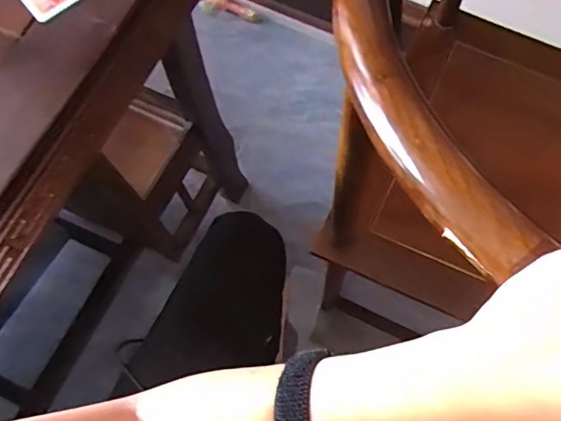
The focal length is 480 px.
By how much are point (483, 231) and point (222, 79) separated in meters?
1.223

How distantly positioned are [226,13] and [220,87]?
0.593ft

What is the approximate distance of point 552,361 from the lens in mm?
190

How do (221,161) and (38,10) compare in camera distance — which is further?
(221,161)

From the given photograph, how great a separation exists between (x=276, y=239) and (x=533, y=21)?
0.551 m

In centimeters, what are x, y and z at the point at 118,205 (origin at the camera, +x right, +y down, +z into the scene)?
(-28.7, -0.3, 89.4)

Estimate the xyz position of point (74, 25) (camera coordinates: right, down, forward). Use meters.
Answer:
(-0.172, -0.153, 0.447)

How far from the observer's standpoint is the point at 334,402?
23.6 centimetres

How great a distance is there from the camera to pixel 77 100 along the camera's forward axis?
1.402 feet

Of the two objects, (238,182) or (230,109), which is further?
(230,109)

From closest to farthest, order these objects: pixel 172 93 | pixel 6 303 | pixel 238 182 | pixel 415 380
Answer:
1. pixel 415 380
2. pixel 172 93
3. pixel 6 303
4. pixel 238 182

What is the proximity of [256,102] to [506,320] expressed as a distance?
1.255m

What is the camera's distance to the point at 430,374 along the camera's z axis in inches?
8.85

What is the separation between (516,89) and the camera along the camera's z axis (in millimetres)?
774

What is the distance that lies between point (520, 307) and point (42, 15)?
1.460 feet

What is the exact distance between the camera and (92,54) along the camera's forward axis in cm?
43.2

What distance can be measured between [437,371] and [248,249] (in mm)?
405

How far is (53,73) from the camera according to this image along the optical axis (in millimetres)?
435

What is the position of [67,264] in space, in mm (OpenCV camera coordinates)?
(-433, 116, 1013)

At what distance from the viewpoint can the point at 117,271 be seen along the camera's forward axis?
94.4cm

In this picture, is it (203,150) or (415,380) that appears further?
(203,150)

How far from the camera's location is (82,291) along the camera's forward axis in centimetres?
105.8

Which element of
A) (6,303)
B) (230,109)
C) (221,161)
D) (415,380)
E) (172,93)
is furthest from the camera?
(230,109)
